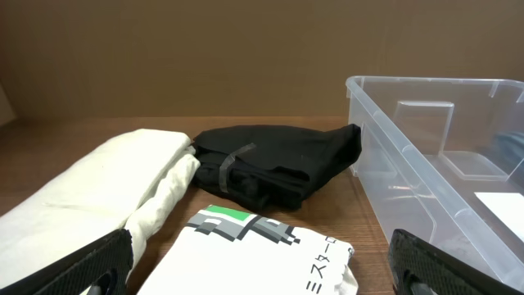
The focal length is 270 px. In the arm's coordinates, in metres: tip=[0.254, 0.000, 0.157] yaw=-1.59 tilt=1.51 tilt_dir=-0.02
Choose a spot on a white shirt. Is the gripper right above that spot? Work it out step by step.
White shirt: pixel (255, 254)
Where the gripper would land: below the image
Error right in the image ~ -0.005 m
Error up in the image ~ 0.104 m
Image right, in the arm's axes = (cos(yaw), sin(yaw)) = (cos(-1.59), sin(-1.59)) = (-0.019, -1.000)
Image up, in the arm's axes = (-sin(yaw), cos(yaw)) = (1.000, -0.019)
Move = error right * image right + error up * image up = -0.005 * (-0.019, -1.000) + 0.104 * (1.000, -0.019) = (0.104, 0.003) m
Goal = tip + move = (0.254, 0.000) + (0.104, 0.003) = (0.358, 0.003) m
Distance to move = sqrt(0.104**2 + 0.003**2) = 0.104 m
Lined up (within 0.02 m)? 0.104 >= 0.02, so no
